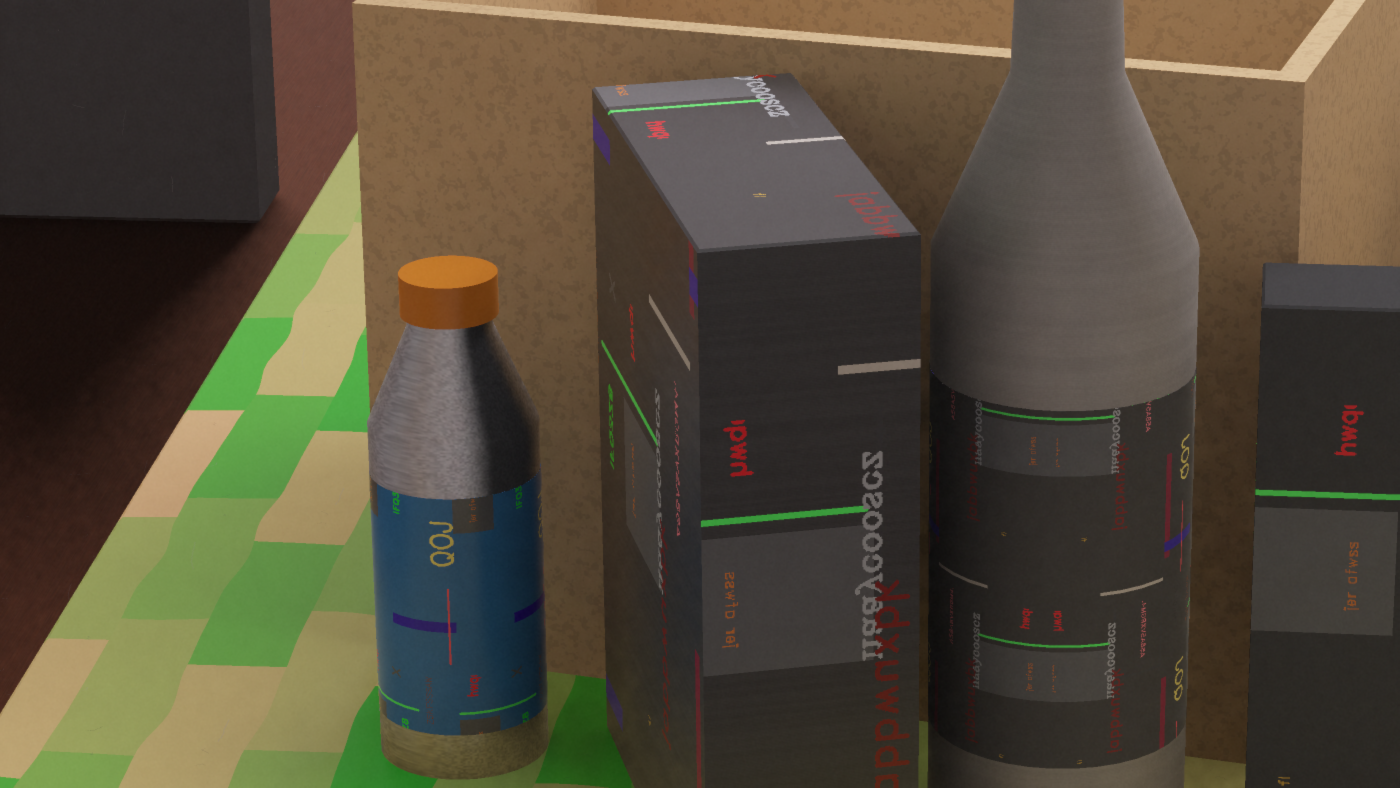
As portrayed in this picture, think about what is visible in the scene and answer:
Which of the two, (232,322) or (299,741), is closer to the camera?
(299,741)

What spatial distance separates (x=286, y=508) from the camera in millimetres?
1548

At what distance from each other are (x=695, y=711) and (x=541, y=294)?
7.80 inches

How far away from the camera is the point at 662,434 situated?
123.2cm

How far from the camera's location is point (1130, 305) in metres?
1.204

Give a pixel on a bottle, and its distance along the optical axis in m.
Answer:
[457, 535], 1.312 m

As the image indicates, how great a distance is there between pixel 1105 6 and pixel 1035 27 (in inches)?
0.79

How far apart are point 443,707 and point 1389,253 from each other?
352 millimetres

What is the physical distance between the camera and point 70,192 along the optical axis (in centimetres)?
391.3

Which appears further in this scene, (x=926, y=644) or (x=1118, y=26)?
(x=926, y=644)

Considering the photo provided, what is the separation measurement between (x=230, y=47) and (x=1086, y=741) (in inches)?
105.61

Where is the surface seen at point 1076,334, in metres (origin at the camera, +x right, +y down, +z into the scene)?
(0.104, -0.016, 1.203)

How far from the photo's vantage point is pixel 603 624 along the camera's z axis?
1402 mm

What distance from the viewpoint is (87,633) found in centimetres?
144.8

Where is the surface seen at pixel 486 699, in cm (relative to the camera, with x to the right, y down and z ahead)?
(-6.5, 9.3, 133.2)

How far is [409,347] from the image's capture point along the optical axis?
4.293 feet

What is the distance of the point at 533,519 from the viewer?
132.7cm
